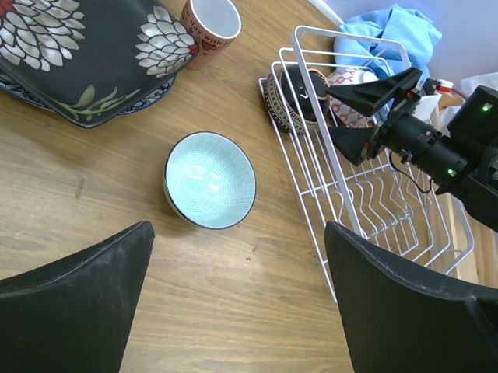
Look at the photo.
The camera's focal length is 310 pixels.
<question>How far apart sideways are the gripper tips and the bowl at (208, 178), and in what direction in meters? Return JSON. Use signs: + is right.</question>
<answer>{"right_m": -0.048}</answer>
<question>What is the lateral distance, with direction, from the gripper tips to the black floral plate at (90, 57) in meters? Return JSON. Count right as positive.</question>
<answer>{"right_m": -0.151}</answer>
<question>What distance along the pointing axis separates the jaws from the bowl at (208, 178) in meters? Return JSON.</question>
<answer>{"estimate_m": 0.177}</answer>
